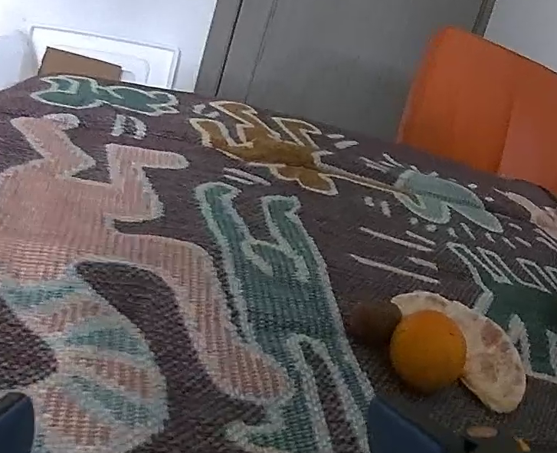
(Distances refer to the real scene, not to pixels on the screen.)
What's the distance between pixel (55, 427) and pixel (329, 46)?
1.732 m.
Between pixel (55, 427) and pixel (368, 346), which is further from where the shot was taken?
Pixel (368, 346).
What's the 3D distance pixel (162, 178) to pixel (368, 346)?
0.176 m.
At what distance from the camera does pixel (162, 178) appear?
0.366 m.
